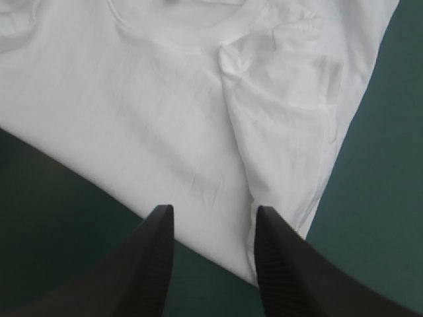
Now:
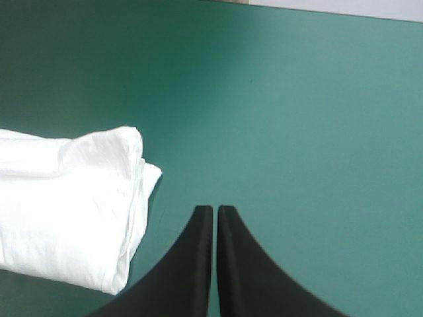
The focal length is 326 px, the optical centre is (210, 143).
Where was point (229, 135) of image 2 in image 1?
out of view
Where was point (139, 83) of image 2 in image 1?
out of view
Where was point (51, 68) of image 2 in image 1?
out of view
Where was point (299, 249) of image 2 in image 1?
out of view
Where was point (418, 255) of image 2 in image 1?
out of view
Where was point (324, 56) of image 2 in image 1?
out of view
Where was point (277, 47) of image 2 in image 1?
out of view
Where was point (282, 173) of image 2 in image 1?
out of view
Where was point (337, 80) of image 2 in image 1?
out of view
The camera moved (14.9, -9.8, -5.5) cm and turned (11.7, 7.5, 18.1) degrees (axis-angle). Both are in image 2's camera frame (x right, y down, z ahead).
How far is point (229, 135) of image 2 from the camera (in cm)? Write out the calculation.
Same point in image 1: out of view, so can't triangulate
Estimated depth ≈ 41.2 cm
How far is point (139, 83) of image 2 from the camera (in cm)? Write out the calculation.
Same point in image 1: out of view, so can't triangulate
Estimated depth ≈ 45.1 cm
